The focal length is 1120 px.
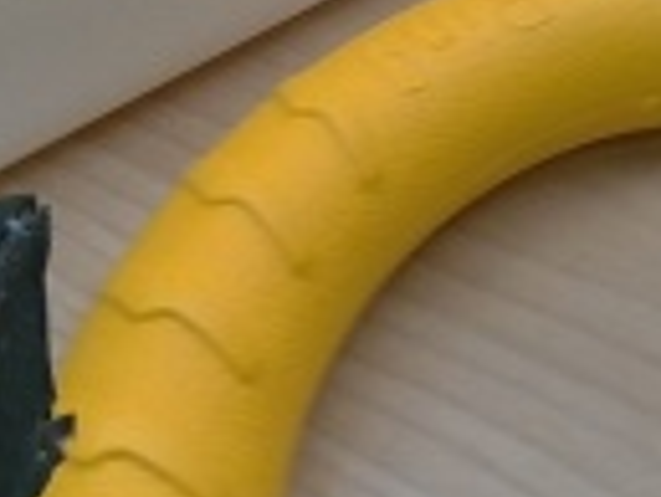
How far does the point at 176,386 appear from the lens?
165 mm

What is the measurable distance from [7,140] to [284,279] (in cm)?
8.9

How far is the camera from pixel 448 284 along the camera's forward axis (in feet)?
0.738

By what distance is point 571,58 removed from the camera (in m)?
0.221

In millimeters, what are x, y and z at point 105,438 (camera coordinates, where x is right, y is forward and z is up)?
(-32, 158, -27)

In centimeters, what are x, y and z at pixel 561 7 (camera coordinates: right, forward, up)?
(4.6, 22.2, 4.8)

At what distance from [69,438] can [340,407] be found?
6.5cm

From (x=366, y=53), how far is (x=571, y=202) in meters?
0.058

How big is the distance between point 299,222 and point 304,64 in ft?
0.314

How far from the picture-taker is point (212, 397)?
167mm

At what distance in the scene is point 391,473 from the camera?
0.197m

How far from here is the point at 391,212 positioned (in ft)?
0.669

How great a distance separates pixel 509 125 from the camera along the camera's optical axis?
218 mm

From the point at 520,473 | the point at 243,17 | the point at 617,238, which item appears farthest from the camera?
the point at 243,17

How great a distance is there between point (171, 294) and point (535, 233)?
0.293ft

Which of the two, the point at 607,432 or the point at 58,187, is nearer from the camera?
the point at 607,432

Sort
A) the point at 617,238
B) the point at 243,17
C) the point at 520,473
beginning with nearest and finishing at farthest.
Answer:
1. the point at 520,473
2. the point at 617,238
3. the point at 243,17

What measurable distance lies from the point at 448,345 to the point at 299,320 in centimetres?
4.1

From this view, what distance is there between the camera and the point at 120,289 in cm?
18.0

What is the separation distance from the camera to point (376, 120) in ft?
0.669

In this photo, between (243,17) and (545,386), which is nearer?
(545,386)

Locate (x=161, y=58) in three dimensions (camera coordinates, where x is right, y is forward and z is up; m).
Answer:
(-0.039, 0.256, 0.044)
